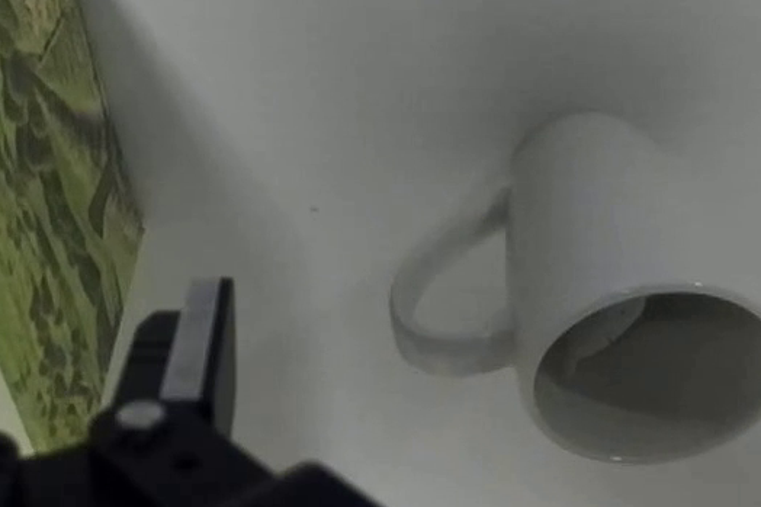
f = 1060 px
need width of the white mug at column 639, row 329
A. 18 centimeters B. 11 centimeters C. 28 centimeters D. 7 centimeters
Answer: D.
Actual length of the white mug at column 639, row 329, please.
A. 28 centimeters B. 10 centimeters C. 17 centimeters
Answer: B.
